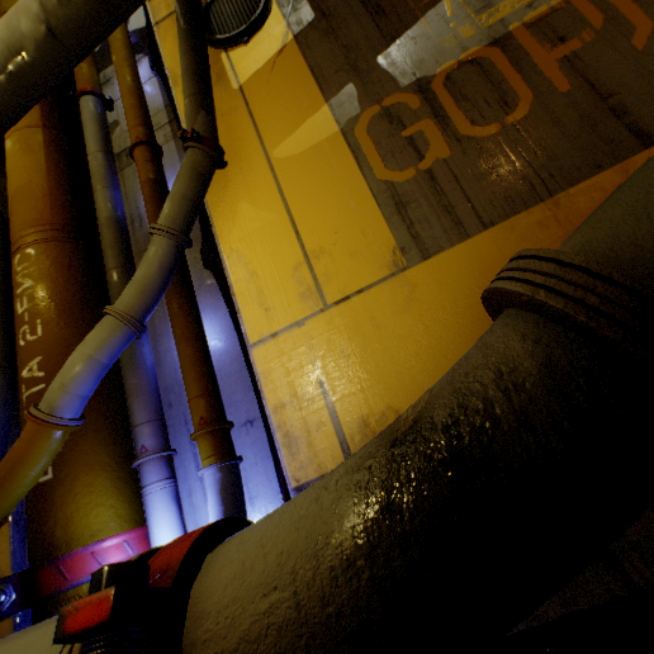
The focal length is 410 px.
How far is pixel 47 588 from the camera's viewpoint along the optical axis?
2811 mm

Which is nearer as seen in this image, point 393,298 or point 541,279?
point 541,279

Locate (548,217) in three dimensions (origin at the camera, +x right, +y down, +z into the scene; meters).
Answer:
(1.44, -0.71, 2.51)

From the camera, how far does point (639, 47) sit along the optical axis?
2.53m

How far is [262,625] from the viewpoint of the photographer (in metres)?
1.35

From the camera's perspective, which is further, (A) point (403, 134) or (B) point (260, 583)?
(A) point (403, 134)

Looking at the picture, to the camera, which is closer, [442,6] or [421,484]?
[421,484]

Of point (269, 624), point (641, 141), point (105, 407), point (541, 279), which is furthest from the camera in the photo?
point (105, 407)

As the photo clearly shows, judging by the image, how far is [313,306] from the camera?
9.78 ft

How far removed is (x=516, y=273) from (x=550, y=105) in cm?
208

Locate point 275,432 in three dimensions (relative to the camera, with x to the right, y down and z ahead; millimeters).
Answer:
(-343, 721, 2867)

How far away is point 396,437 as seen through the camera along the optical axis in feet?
4.78

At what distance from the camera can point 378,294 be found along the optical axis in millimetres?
2818

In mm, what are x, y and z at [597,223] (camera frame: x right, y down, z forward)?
(970, -370, 1374)

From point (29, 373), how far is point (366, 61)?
3.80 meters

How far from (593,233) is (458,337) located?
127 cm

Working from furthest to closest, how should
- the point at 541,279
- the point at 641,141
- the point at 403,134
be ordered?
1. the point at 403,134
2. the point at 641,141
3. the point at 541,279

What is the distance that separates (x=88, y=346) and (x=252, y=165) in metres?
1.93

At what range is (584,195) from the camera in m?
2.45

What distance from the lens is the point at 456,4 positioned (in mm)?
3128

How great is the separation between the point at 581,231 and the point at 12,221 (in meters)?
4.86

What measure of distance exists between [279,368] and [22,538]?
8.59ft

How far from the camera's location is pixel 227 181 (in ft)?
11.7
